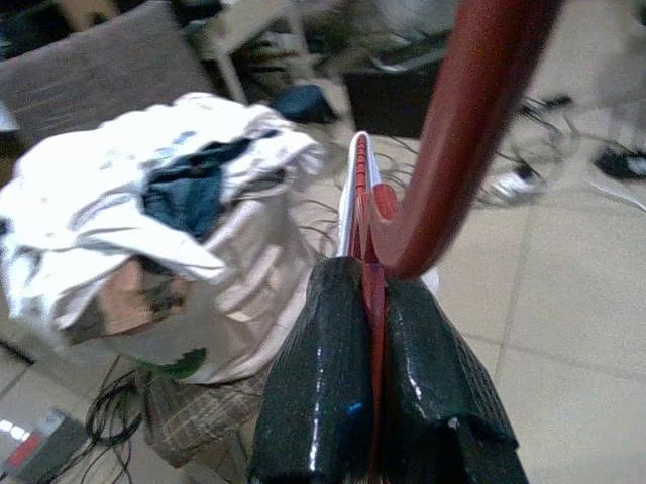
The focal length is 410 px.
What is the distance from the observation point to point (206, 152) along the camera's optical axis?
0.519m

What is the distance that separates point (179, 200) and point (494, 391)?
0.479m

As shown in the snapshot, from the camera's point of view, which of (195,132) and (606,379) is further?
(606,379)

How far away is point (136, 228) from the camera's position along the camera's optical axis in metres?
0.449

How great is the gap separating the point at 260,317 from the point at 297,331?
56.5 cm

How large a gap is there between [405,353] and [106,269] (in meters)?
0.458

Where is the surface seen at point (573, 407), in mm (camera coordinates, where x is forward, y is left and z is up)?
(874, -537, -356)

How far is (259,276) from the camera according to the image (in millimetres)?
596

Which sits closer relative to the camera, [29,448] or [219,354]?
[219,354]

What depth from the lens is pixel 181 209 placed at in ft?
1.604

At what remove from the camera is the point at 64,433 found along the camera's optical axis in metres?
0.995

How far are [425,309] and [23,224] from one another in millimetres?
575

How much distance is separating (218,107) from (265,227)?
223mm

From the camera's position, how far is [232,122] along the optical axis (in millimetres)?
570

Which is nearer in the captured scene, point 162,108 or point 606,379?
point 162,108

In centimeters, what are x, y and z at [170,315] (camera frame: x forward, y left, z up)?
(48.0, 18.2, -8.5)

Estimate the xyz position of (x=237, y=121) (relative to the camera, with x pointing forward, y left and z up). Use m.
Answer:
(0.575, 0.122, 0.171)

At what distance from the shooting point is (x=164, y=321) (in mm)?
525

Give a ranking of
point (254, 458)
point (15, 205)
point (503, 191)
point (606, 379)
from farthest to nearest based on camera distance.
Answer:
1. point (503, 191)
2. point (606, 379)
3. point (15, 205)
4. point (254, 458)

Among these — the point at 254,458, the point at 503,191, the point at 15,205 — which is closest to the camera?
the point at 254,458

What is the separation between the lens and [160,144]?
1.770 feet

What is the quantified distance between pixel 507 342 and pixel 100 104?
106.2 cm

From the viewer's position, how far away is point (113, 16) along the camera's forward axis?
44.74 inches
